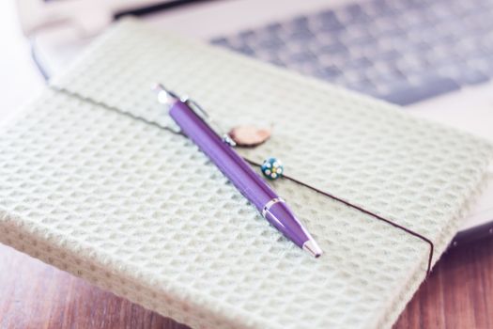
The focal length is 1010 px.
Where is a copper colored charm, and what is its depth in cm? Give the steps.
Location: (249, 135)
Endpoints: (229, 135), (269, 136)
Span in pixels = √((269 - 229)² + (136 - 135)²) = 40 px
True span ≈ 2.1 cm
Distance = focal length · true span / span in pixels = 1010 · 2.1 / 40 = 53.0 cm
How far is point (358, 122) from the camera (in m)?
0.534
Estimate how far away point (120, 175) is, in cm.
50.4
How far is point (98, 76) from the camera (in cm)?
55.5
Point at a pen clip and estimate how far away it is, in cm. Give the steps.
Location: (194, 108)
Endpoints: (155, 85), (236, 143)
Span in pixels = √((236 - 155)² + (143 - 85)²) = 100 px
True span ≈ 5.3 cm
Distance = focal length · true span / span in pixels = 1010 · 5.3 / 100 = 53.5 cm
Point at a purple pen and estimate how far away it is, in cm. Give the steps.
Location: (236, 169)
Endpoints: (157, 85), (318, 256)
Span in pixels = √((318 - 157)² + (256 - 85)²) = 235 px
True span ≈ 11.6 cm
Distance = focal length · true span / span in pixels = 1010 · 11.6 / 235 = 49.9 cm
